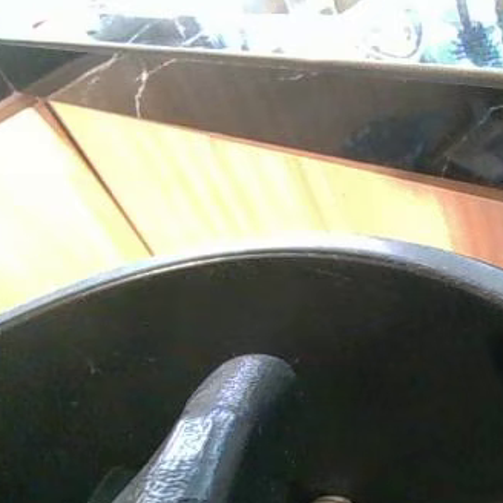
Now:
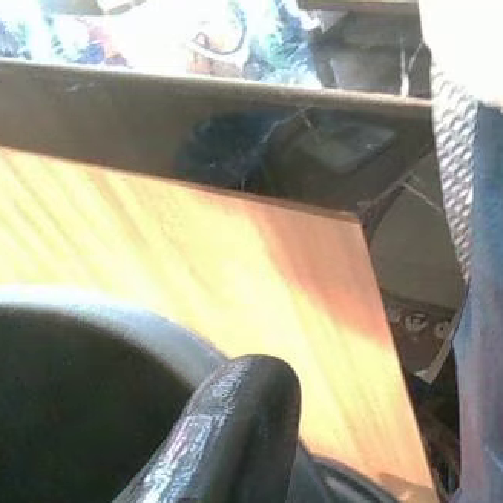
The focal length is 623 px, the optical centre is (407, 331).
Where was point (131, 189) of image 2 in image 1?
[324, 175]
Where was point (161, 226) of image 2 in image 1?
[346, 212]
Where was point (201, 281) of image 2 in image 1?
hidden
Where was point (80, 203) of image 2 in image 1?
[271, 189]
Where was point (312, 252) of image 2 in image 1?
[499, 240]
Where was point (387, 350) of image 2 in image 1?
out of view
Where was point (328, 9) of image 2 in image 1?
out of view
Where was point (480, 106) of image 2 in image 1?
out of view
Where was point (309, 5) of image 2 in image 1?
out of view
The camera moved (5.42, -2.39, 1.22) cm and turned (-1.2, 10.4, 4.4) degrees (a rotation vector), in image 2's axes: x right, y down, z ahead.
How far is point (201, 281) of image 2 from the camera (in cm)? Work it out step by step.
In image 1: hidden, so can't triangulate
Depth by eye ≈ 65.7 cm
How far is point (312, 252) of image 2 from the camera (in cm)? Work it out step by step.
In image 1: (499, 240)
Lens distortion: small
Without the rotation = (499, 240) rotated by (1.2, -10.4, -4.4) degrees = (378, 225)
Shift in x = 378 − 312 = 66 px
Pixels from centre = 378 − 407 = -29 px
Depth = (focal length × move right − pixels from centre × move ahead) / shift = (623 × 5.42 − (-29) × 1.22) / 66 = (3376.66 − (-35.38)) / 66 = 3412.04 / 66 = 51.7 cm
